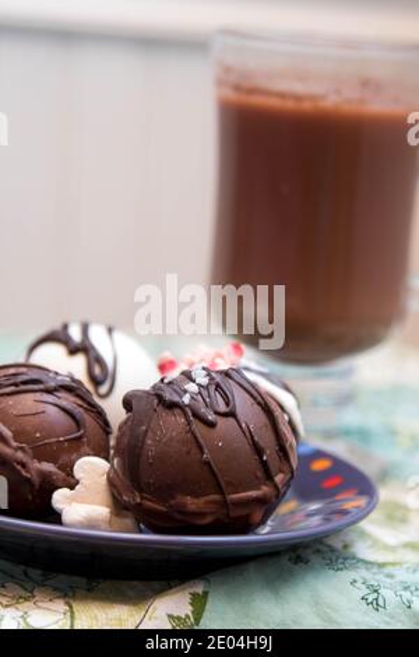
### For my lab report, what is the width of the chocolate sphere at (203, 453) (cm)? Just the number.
5

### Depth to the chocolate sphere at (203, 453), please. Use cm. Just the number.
45

